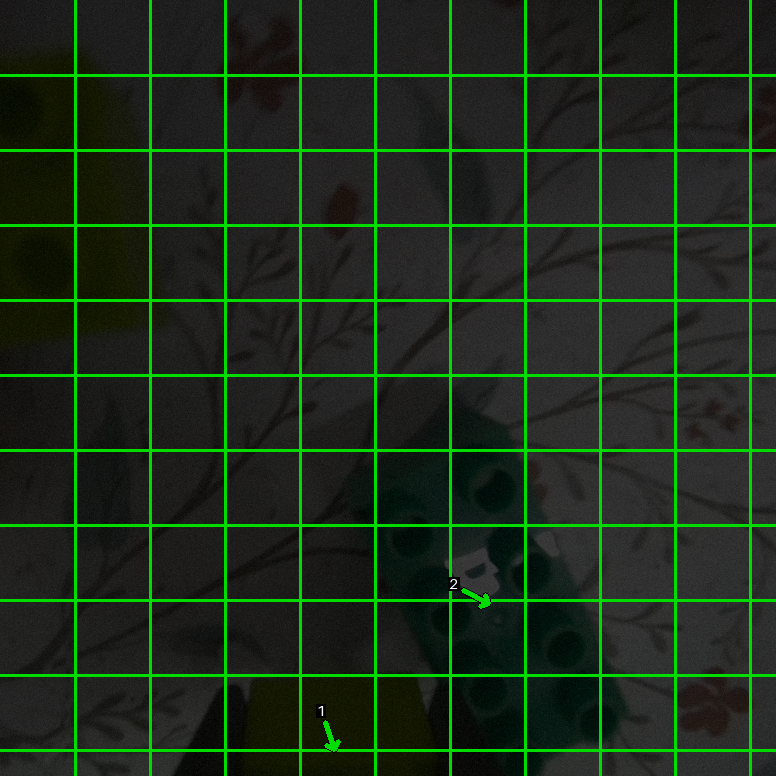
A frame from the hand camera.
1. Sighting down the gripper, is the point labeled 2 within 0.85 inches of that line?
No
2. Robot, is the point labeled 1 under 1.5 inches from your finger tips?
Yes
